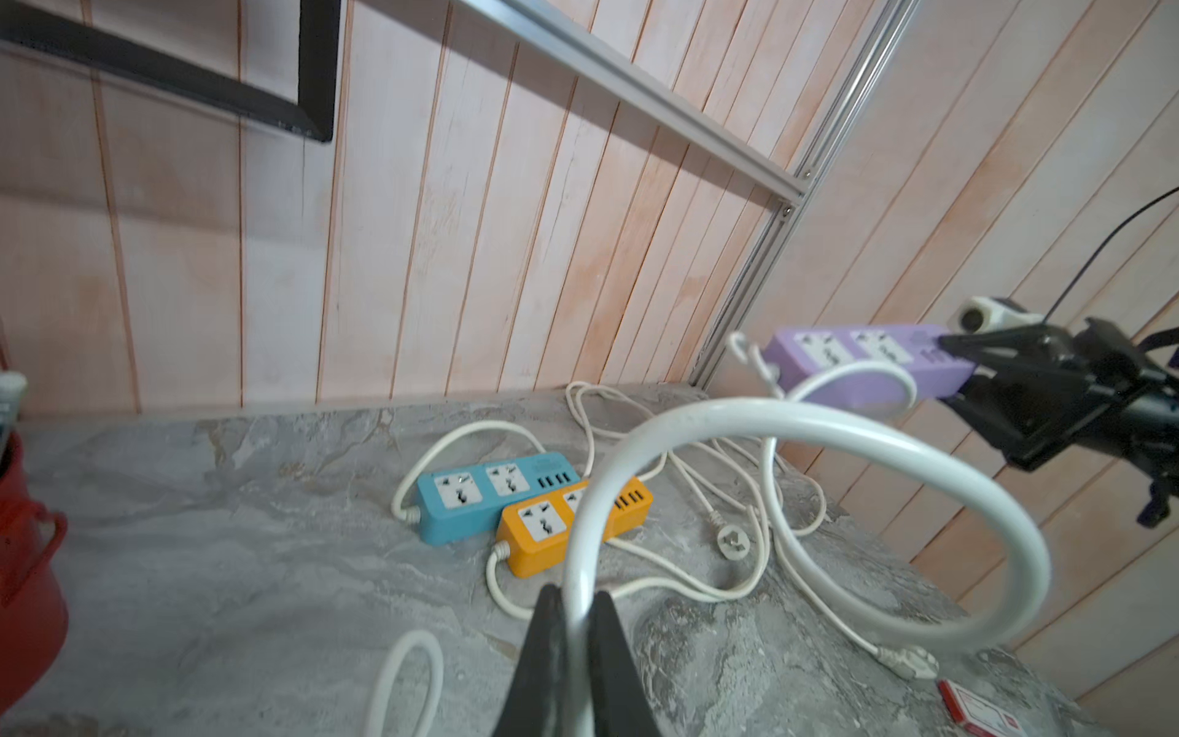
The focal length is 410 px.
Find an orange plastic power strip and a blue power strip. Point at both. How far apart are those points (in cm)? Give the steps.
Orange plastic power strip: at (538, 520), depth ~ 35.8 cm
Blue power strip: at (464, 497), depth ~ 35.4 cm
Difference in the image plane ~ 6.6 cm
Depth difference = 35.8 - 35.4 = 0.4 cm
Straight-line distance = sqrt(difference in the image plane**2 + depth difference**2) = sqrt(6.6**2 + 0.4**2) = 6.6 cm
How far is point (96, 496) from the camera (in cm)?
28.2
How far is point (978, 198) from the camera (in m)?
0.574
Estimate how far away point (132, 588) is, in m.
0.248
